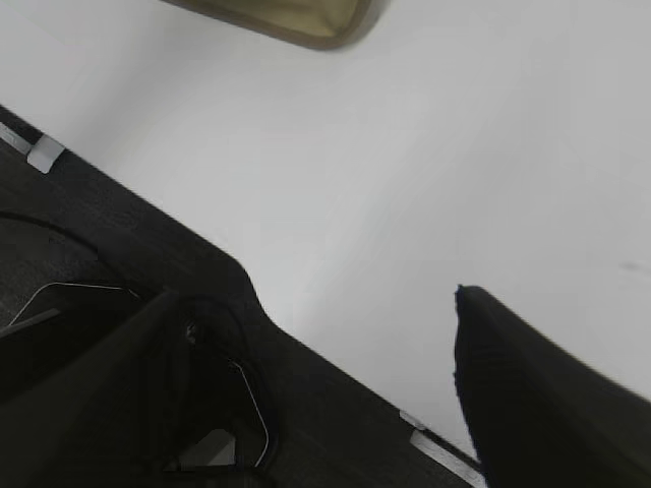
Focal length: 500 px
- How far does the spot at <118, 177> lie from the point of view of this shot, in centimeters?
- 39.3 centimeters
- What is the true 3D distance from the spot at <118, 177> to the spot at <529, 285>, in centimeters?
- 32.3 centimeters
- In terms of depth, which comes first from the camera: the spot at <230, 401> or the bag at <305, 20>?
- the bag at <305, 20>
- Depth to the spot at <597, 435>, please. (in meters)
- 0.064 meters
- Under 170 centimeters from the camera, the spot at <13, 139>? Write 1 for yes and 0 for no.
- 1
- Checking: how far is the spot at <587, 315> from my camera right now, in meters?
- 0.362 meters
